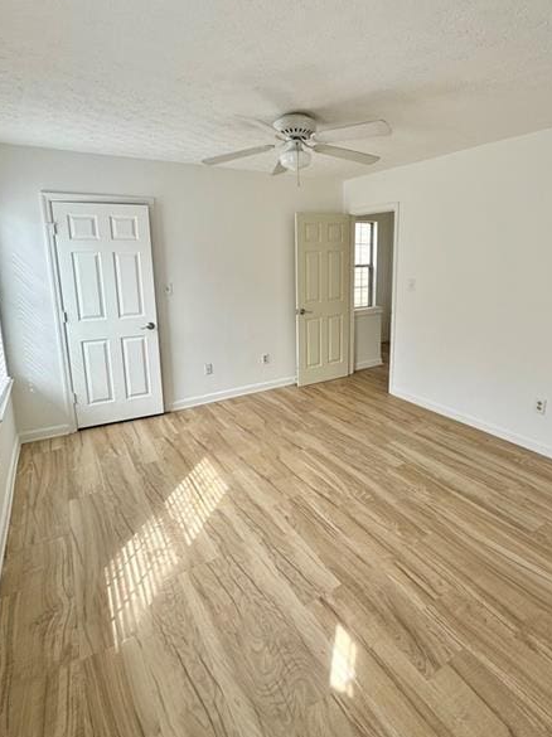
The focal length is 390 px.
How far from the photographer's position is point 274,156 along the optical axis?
3.33 metres

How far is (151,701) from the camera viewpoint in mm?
1586

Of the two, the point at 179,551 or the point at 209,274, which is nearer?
the point at 179,551

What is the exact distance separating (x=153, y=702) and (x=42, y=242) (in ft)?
10.6

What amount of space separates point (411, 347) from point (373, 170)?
1986mm

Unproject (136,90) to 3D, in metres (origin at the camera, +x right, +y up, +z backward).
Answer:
(-0.75, 1.52, -1.97)

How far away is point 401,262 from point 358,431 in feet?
6.02

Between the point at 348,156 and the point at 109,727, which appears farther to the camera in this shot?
the point at 348,156

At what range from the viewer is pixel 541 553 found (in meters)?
2.13

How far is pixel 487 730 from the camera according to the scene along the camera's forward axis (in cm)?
143

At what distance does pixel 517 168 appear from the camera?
9.04 ft

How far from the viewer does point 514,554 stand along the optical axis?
7.00 feet

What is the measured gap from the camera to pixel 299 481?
288cm

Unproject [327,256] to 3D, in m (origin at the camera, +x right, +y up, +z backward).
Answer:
(0.63, 1.38, -4.54)

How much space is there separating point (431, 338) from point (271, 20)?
314 cm

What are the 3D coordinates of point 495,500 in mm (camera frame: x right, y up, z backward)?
(1425, -831, -2559)

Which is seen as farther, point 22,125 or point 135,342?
point 135,342

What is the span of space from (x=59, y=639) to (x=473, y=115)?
3.56 metres

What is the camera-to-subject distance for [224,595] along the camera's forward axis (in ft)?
6.60

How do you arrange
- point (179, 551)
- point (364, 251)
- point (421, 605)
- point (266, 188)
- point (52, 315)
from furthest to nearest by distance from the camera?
point (364, 251) → point (266, 188) → point (52, 315) → point (179, 551) → point (421, 605)

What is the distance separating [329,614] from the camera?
1.87 m

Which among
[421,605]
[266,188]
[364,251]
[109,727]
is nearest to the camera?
[109,727]

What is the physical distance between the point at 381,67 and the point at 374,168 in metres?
2.40
